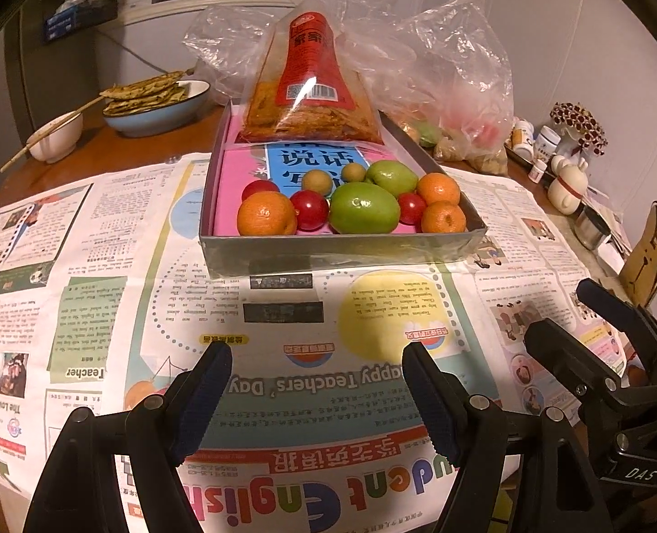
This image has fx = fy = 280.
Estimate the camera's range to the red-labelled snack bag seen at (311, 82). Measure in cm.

27.7 cm

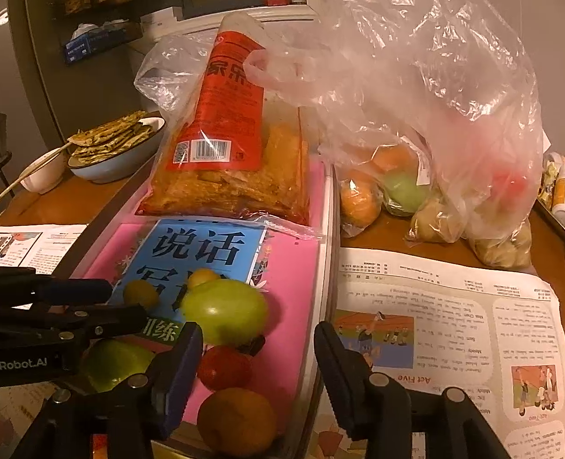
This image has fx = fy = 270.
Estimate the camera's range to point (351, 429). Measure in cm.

6.0 cm

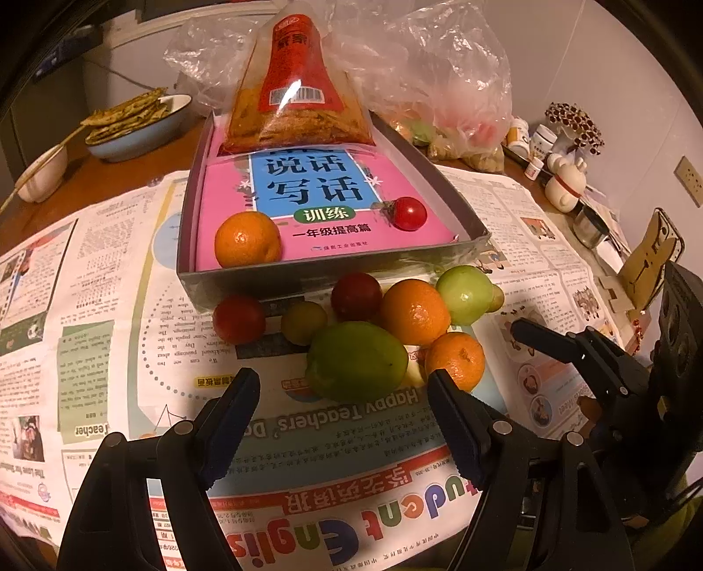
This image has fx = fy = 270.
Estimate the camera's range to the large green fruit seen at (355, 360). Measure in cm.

12.4 cm

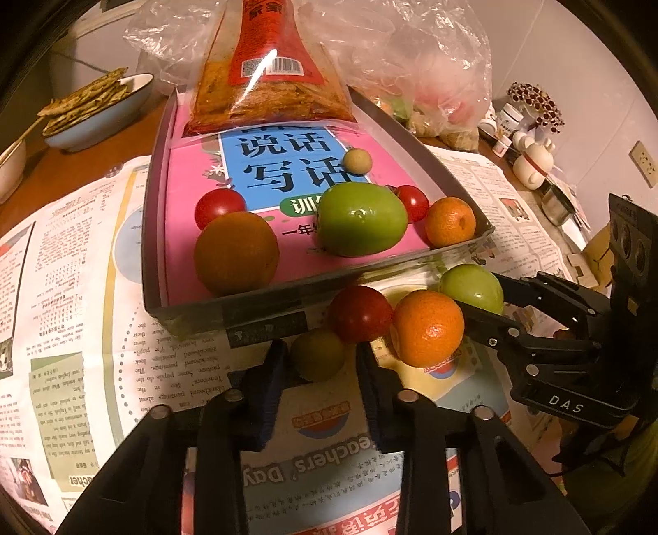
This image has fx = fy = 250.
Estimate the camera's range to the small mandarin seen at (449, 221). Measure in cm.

14.8 cm

